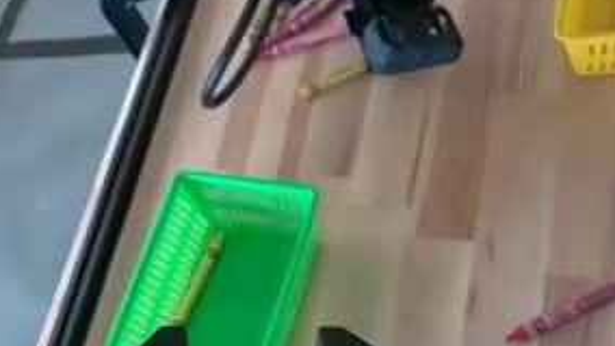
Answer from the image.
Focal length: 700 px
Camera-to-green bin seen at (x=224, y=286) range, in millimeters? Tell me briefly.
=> The depth is 510 millimetres.
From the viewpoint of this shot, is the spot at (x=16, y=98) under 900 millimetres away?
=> No.
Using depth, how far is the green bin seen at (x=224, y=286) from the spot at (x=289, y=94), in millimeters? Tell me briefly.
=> ~174 millimetres
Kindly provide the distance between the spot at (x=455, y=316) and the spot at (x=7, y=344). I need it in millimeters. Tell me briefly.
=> They're about 1418 millimetres apart.
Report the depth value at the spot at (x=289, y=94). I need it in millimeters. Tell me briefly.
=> 590 millimetres or so.
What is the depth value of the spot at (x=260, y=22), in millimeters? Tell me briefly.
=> Its depth is about 474 millimetres.
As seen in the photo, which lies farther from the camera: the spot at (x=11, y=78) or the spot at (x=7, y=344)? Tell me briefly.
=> The farther one is the spot at (x=11, y=78).
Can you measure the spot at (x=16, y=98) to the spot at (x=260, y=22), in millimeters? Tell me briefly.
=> Approximately 1772 millimetres.
